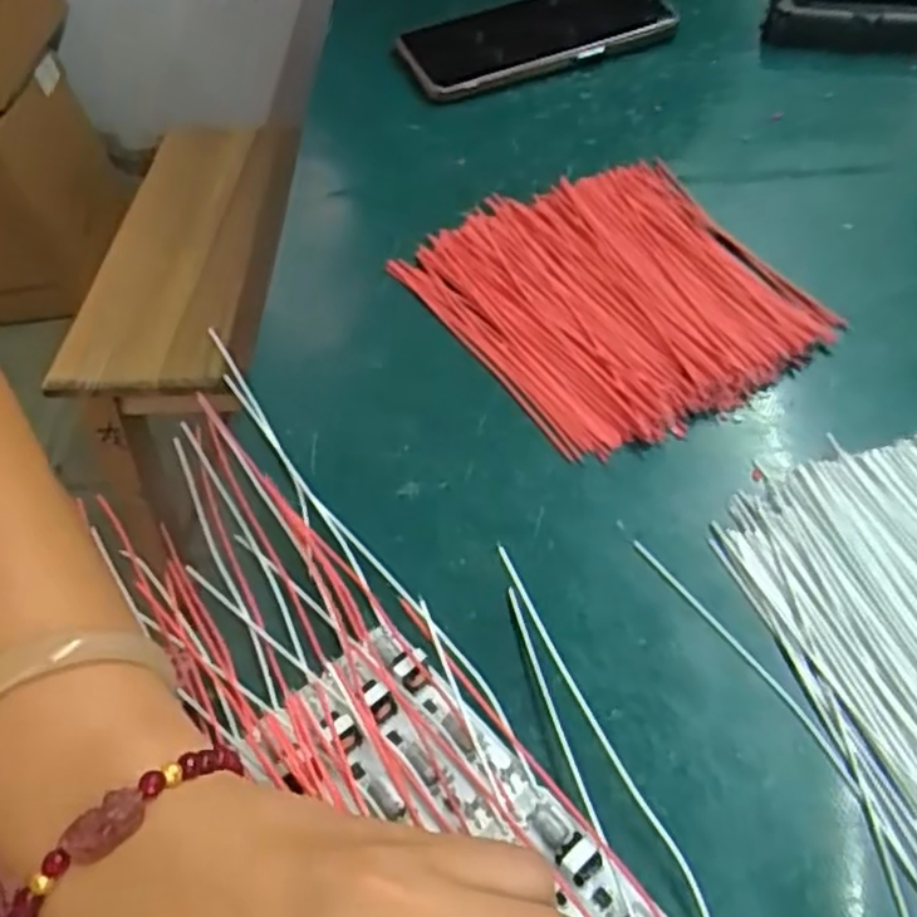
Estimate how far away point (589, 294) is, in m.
0.371
